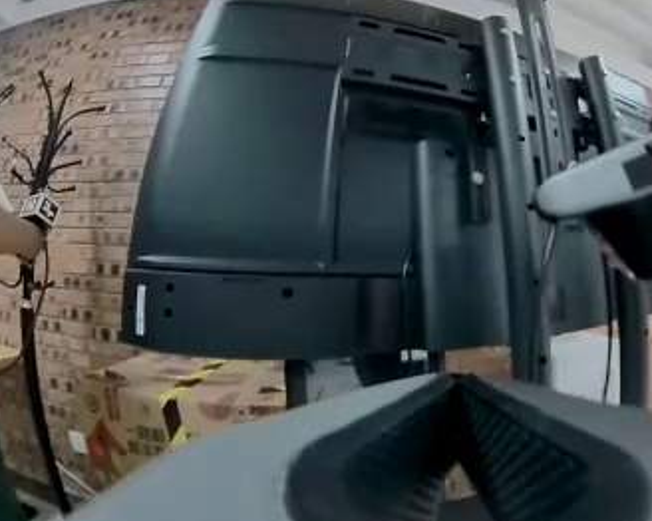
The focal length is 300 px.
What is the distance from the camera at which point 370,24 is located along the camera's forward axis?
35.8 centimetres

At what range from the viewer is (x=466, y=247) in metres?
0.38

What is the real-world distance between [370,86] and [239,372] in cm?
84.5

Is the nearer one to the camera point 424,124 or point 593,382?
point 424,124

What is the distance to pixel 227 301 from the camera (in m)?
0.37

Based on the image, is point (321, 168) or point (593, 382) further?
point (593, 382)

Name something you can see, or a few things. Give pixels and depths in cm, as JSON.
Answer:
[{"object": "stand post", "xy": [519, 183], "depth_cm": 28.9}]

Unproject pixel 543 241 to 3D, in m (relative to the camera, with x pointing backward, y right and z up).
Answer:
(-0.278, 0.243, 0.018)

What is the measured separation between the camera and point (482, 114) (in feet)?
1.16

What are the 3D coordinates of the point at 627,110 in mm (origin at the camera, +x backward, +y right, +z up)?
(-351, 582, 309)

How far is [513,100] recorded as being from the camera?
0.30 metres

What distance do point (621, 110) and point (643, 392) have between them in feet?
1.77

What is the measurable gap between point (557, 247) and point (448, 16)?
1.715ft

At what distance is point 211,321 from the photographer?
368 millimetres

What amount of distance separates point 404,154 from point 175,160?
12.90 inches

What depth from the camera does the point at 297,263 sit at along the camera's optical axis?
398 millimetres

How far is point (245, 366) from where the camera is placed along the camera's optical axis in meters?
0.97

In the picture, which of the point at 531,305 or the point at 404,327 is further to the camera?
the point at 404,327
